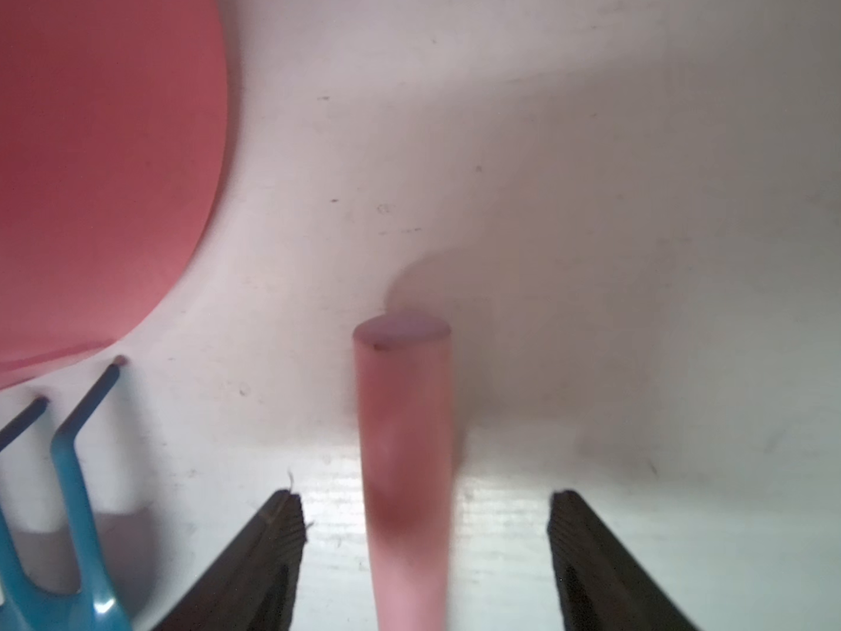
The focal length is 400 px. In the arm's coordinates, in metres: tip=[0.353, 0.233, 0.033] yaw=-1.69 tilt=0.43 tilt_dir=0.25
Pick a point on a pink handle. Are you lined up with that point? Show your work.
Pink handle: at (403, 424)
Spot straight below the gripper: (430, 507)
Error right in the image ≈ -0.006 m
Error up in the image ≈ 0.019 m
Image right, in the arm's axes = (cos(yaw), sin(yaw)) = (cos(-1.69), sin(-1.69)) = (-0.119, -0.993)
Image up, in the arm's axes = (-sin(yaw), cos(yaw)) = (0.993, -0.119)
Move = error right × image right + error up × image up = -0.006 × (-0.119, -0.993) + 0.019 × (0.993, -0.119) = (0.020, 0.004) m
Goal = tip + move = (0.353, 0.233) + (0.020, 0.004) = (0.373, 0.237) m
Distance to move = √(0.020² + 0.004²) = 0.02040 m
Lined up (within 0.02 m)? 0.02040 ≥ 0.02, so no
